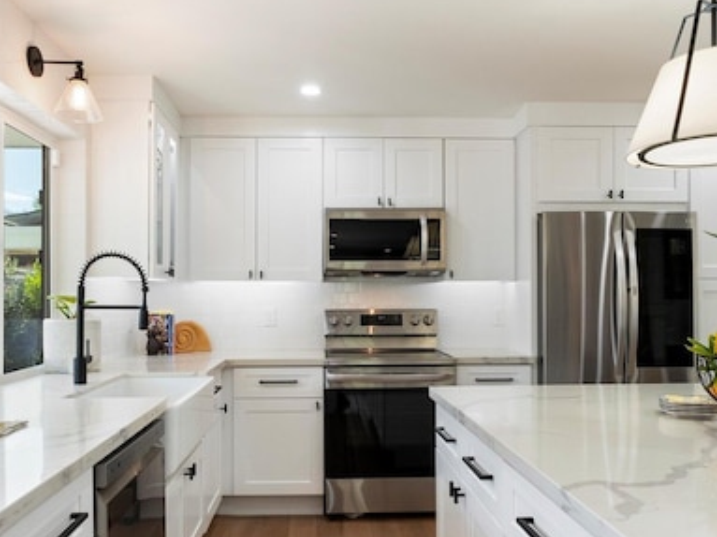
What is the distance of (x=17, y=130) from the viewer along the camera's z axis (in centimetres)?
270

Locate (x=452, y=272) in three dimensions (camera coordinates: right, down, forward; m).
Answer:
(0.58, 0.03, 3.93)

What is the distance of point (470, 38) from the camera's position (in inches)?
110

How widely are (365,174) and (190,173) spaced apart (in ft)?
3.62

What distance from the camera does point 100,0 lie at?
2.35 meters

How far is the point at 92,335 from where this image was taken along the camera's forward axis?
2759 mm

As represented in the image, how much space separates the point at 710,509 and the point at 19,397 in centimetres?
205

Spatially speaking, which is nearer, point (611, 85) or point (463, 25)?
point (463, 25)

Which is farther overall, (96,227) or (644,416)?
(96,227)

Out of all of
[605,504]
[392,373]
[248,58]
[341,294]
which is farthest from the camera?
[341,294]

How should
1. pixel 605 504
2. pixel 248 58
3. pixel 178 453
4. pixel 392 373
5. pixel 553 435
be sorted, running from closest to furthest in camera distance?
pixel 605 504
pixel 553 435
pixel 178 453
pixel 248 58
pixel 392 373

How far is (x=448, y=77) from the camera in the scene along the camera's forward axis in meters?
3.28

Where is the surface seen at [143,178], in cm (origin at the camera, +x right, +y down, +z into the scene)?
(-112, -46, 318)

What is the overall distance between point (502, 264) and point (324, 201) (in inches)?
46.9

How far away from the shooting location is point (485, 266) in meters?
3.96

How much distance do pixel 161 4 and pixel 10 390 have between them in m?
1.59

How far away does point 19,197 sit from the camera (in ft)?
9.11

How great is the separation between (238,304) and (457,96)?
6.27 feet

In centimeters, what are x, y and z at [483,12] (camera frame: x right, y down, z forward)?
(50, -103, 255)

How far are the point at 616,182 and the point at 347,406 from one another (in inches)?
81.5

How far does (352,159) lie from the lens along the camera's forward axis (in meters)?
3.93

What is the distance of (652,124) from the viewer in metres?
1.64
